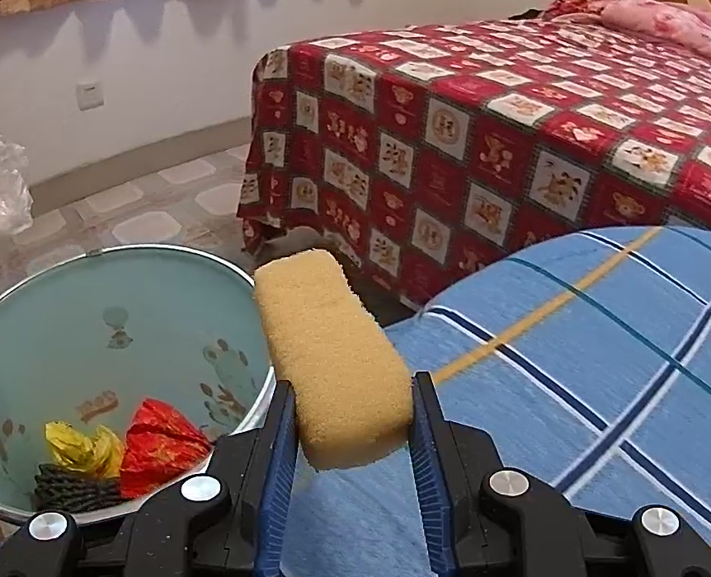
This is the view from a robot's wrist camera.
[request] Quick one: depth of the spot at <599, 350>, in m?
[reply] 0.257
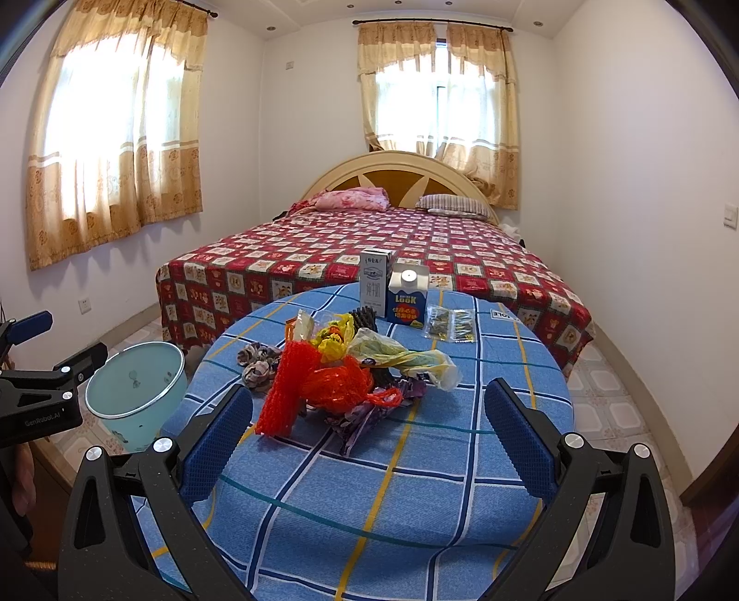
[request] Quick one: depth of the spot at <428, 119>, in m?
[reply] 2.246
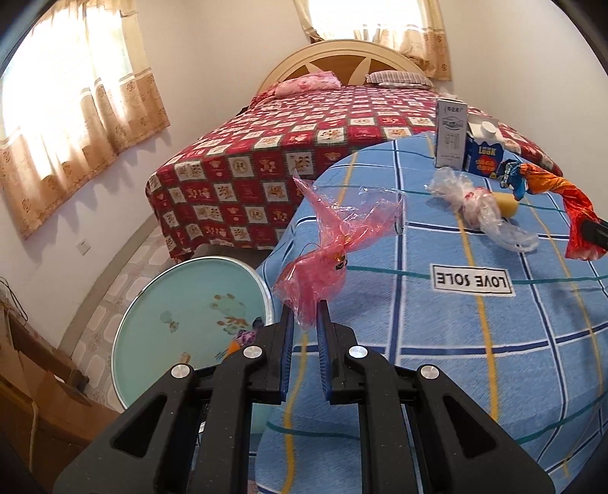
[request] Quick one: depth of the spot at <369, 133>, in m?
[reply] 0.572
